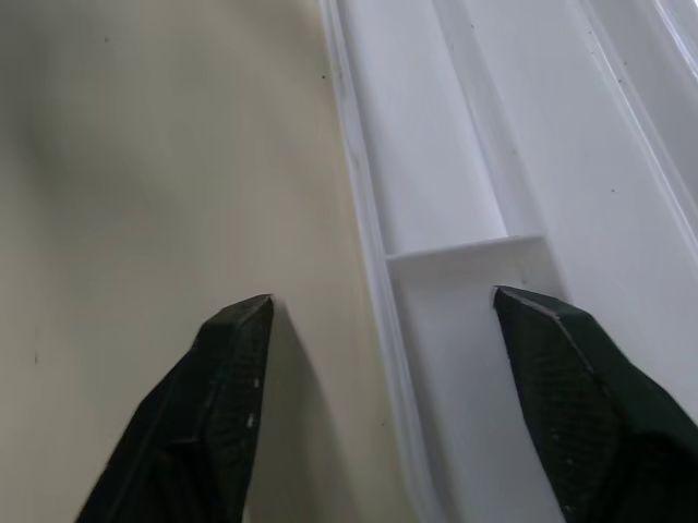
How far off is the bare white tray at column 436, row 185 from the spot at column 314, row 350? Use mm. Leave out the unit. 55
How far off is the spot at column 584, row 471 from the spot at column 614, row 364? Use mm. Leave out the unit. 18
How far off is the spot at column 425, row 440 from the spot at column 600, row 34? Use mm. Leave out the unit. 133
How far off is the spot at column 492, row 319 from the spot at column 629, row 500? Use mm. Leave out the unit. 45
